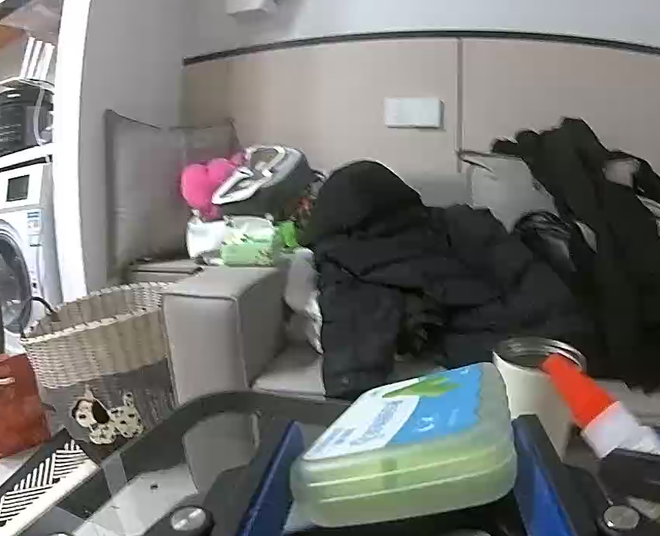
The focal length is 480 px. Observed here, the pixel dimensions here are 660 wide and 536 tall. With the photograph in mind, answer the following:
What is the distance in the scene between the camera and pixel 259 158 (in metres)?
1.460

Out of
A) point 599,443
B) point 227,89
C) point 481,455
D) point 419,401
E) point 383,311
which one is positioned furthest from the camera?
point 227,89

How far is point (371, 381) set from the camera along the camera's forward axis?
782 mm

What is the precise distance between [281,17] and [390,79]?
0.496 m

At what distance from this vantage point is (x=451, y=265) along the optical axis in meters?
0.998

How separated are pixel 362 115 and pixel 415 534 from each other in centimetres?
136.5

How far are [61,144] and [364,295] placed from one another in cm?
104.0

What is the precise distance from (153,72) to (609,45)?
4.989 ft

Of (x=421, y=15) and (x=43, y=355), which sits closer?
(x=43, y=355)

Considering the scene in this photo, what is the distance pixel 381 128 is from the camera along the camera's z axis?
1.463 meters

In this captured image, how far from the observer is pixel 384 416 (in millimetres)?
123

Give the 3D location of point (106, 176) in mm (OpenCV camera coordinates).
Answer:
(-706, -292, 1351)

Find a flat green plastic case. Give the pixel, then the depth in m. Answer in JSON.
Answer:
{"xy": [409, 446], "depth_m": 0.096}

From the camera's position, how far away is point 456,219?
42.56 inches

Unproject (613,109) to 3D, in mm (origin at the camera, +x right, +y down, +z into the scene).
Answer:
(843, -508, 1207)

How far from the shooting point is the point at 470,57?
4.379ft

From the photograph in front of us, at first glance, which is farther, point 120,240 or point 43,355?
point 120,240

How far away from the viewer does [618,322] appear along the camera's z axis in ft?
2.388
